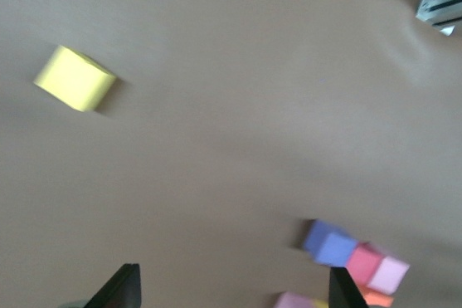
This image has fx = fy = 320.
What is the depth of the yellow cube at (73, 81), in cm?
44.2
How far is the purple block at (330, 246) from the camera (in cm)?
57.0
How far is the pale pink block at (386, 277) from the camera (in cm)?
61.3
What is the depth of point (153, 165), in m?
0.528
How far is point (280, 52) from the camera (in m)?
0.531
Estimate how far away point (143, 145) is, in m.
0.518
